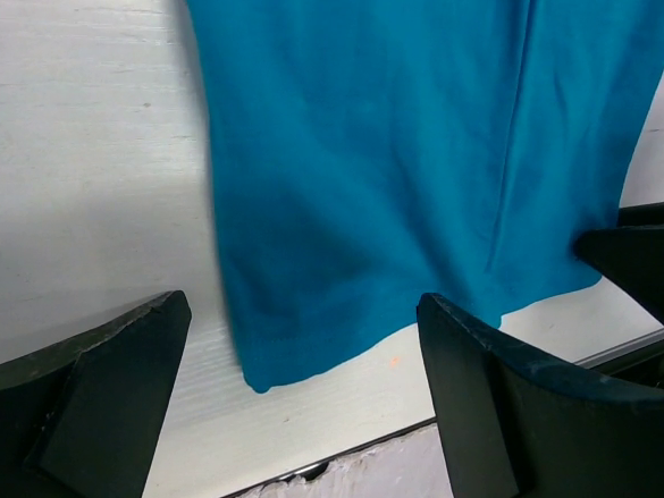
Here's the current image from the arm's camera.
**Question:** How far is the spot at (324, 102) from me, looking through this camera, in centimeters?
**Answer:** ~14 centimeters.

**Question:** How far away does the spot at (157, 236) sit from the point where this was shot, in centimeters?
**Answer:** ~14 centimeters.

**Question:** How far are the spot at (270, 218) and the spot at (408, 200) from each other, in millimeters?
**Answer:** ~54 millimeters.

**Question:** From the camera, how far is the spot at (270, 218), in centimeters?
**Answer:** ~15 centimeters.

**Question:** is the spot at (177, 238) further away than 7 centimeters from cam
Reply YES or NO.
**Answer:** YES.

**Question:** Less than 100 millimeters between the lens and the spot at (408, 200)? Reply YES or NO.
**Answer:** NO.

